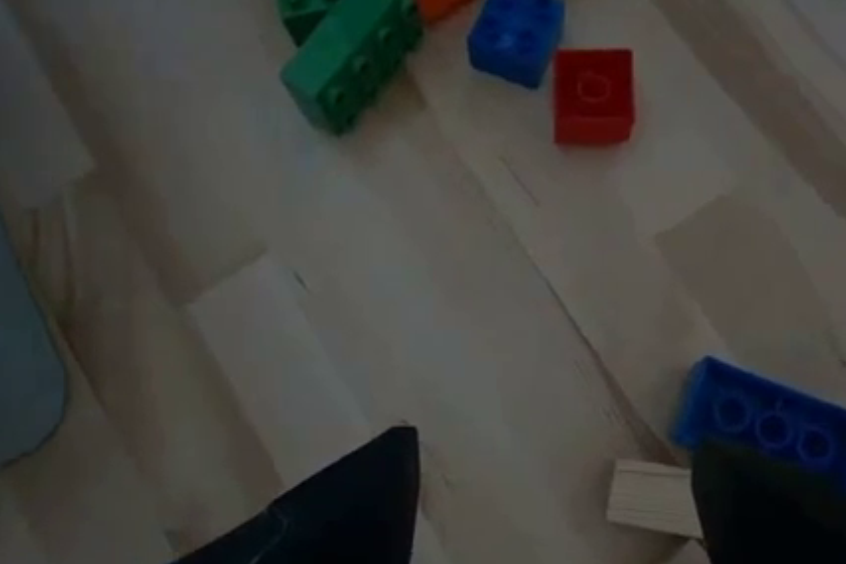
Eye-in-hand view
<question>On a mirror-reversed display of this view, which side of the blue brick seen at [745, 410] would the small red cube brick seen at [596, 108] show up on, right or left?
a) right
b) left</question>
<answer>a</answer>
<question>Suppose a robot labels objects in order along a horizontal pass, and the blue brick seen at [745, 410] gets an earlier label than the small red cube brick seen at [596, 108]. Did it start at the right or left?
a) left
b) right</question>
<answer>b</answer>
